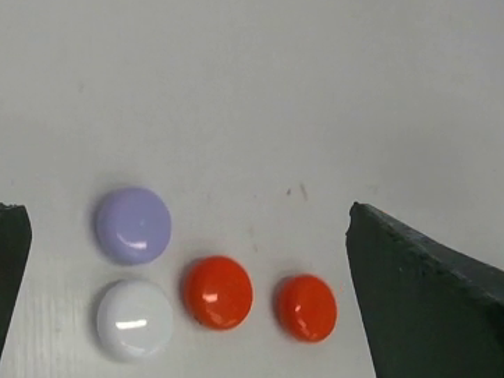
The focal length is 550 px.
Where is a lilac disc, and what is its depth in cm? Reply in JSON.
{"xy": [132, 223], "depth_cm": 34.1}
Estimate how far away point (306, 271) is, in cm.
42.7
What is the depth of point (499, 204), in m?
0.599
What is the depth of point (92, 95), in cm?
37.5
